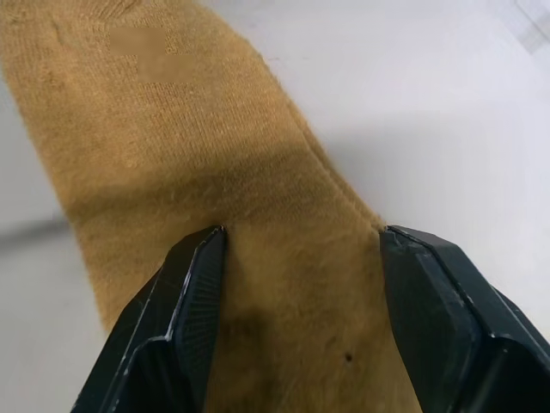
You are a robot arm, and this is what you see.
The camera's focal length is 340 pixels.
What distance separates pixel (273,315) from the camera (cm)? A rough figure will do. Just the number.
9
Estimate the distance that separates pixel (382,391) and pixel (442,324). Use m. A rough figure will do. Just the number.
0.04
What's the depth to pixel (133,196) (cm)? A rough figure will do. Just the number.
9
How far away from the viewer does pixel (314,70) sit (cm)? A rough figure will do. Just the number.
14
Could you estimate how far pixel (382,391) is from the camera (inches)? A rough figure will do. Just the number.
3
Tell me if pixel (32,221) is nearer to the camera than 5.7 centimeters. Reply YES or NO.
NO
